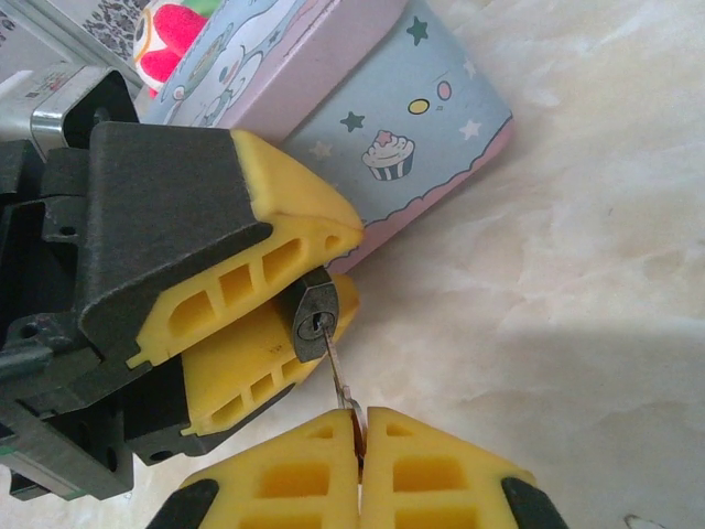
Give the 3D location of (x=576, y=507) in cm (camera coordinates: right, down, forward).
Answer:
(5.5, 5.8, 10.5)

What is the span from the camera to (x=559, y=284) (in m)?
0.13

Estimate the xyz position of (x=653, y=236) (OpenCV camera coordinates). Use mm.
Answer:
(85, -9, 122)

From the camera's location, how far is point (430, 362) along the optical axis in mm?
149

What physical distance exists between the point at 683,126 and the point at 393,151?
88mm

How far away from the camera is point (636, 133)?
0.14m

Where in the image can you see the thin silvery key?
[339,376]

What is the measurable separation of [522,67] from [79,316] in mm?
188

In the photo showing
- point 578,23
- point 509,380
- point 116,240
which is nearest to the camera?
point 116,240

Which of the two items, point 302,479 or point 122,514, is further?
point 122,514

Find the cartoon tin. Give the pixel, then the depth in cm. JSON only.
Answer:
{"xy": [434, 120], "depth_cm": 13.7}

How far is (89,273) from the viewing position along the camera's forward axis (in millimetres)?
78

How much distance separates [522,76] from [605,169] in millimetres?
65

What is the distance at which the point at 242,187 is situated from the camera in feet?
0.32

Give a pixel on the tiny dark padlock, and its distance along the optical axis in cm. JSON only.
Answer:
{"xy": [314, 322], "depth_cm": 11.9}

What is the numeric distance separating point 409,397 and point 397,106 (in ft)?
0.31

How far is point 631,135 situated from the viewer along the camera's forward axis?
0.14m

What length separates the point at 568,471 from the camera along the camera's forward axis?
0.358 ft

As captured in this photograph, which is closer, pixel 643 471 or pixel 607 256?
pixel 643 471

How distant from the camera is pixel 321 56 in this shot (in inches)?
4.54
